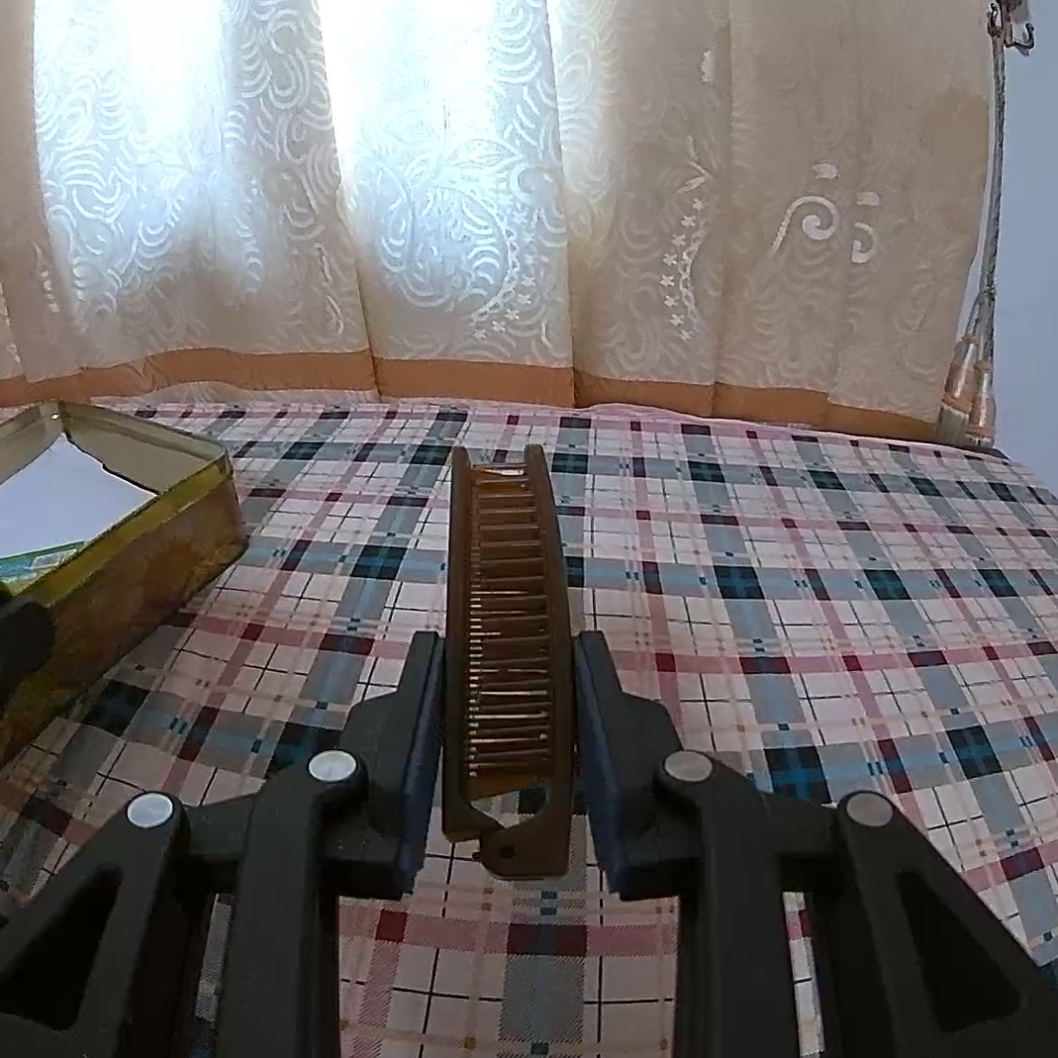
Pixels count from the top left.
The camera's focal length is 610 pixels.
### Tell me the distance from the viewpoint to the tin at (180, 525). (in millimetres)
233 millimetres

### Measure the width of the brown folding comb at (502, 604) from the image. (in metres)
0.025 metres

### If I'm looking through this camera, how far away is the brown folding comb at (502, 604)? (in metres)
0.123 metres

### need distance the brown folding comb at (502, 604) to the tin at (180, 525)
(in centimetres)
17.6 centimetres

